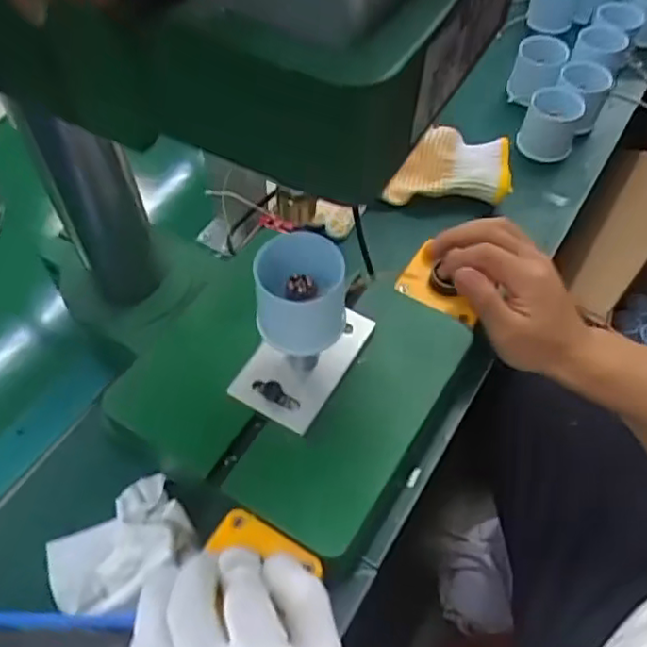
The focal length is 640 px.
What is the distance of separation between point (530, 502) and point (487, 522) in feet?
1.761

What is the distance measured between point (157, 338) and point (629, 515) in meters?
0.511

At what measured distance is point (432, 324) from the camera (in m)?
0.461

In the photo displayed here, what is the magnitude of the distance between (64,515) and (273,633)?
0.206 metres

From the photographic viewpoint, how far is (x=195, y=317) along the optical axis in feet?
1.565

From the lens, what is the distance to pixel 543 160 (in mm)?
669

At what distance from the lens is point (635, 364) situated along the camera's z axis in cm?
47.6

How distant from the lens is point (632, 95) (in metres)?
0.732

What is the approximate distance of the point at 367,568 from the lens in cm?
43.4

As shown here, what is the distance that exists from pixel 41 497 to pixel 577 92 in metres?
0.636

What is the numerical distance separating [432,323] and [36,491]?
0.314 meters

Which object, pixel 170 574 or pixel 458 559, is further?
pixel 458 559

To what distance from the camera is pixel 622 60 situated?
0.739 m

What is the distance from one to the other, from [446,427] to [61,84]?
362 millimetres

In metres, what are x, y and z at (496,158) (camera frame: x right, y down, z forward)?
(0.174, -0.165, 0.639)

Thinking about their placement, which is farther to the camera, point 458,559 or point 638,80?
point 458,559

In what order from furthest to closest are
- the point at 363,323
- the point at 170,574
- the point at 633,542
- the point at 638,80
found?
the point at 638,80, the point at 633,542, the point at 363,323, the point at 170,574

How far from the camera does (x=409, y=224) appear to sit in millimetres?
620

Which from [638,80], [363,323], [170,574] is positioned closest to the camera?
[170,574]

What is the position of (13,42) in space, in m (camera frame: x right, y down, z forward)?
(-0.104, -0.094, 0.214)

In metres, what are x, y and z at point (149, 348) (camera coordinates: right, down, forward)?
(-0.124, 0.018, 0.455)

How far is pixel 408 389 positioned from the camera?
17.38 inches
